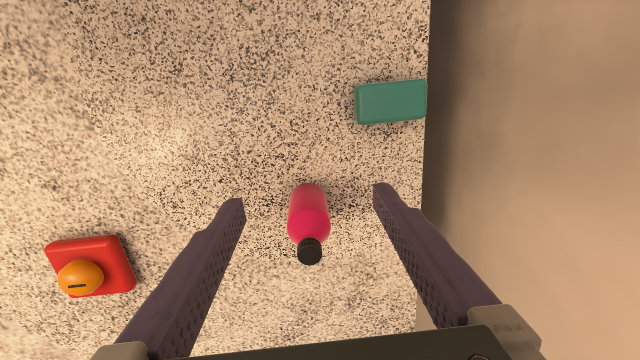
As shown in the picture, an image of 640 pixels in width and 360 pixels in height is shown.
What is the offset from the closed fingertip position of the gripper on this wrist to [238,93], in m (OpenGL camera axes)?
(-0.098, 0.126, -0.175)

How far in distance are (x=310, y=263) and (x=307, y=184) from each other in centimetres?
13.4

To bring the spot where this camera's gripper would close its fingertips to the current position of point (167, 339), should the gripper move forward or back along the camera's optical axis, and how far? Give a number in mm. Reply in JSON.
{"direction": "back", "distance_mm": 92}

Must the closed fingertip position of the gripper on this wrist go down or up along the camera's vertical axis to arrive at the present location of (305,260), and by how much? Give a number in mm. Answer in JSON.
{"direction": "down", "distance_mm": 68}

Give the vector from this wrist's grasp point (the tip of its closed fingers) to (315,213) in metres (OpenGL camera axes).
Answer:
(0.002, -0.025, -0.139)

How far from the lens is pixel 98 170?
1.208 ft

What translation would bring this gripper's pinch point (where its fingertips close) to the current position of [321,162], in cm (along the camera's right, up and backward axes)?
(0.9, 3.9, -21.4)

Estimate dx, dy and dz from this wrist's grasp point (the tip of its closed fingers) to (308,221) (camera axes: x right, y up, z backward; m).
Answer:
(-0.006, -0.033, -0.131)

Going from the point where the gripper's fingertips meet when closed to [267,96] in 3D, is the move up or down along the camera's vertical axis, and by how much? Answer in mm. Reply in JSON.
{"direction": "up", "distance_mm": 123}

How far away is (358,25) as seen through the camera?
32.2 cm

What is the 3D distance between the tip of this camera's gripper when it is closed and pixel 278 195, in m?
0.235

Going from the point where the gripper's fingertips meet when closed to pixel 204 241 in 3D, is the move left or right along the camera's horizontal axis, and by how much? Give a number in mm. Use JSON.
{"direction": "left", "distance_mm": 44}

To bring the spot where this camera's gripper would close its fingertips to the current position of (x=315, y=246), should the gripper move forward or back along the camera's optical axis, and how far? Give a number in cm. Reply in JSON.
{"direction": "forward", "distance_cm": 9.9}

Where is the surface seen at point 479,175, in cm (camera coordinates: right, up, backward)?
(27.9, 0.8, -46.3)

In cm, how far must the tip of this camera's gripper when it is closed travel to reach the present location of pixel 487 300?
10.9

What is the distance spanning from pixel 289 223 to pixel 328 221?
4.6 cm

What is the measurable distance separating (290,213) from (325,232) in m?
0.049

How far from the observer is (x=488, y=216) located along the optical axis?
0.450 m

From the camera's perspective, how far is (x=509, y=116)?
14.93 inches

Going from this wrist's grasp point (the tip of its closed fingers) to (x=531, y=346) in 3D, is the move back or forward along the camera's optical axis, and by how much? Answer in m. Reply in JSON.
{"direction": "back", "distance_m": 0.105}
